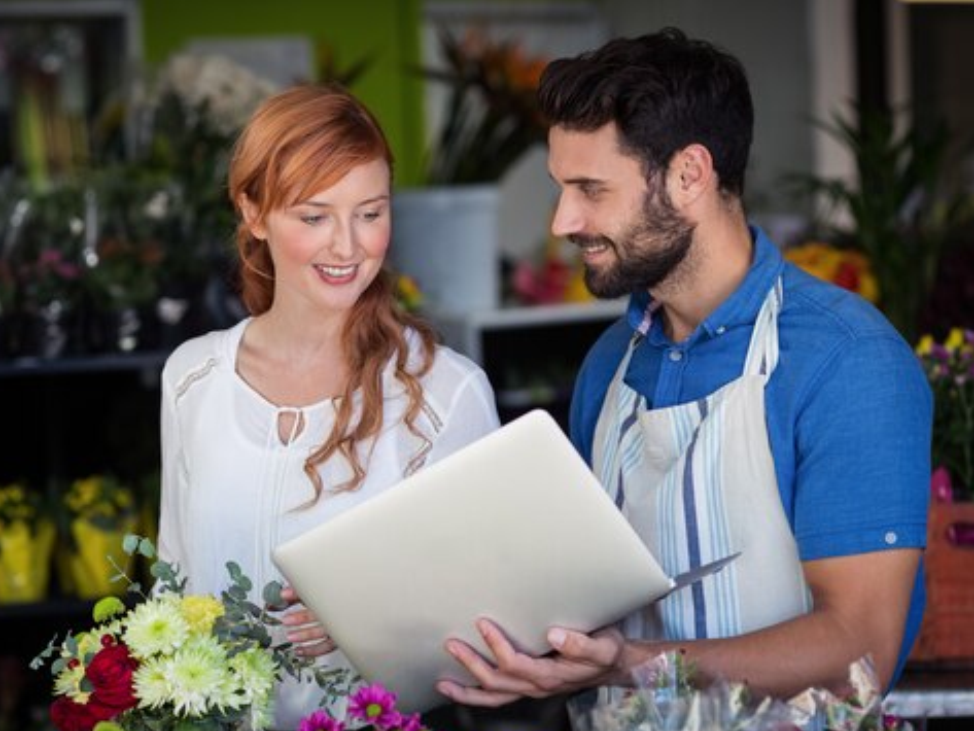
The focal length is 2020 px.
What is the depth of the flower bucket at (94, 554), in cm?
457.4
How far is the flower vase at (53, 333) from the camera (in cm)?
453.9
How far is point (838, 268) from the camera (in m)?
4.578
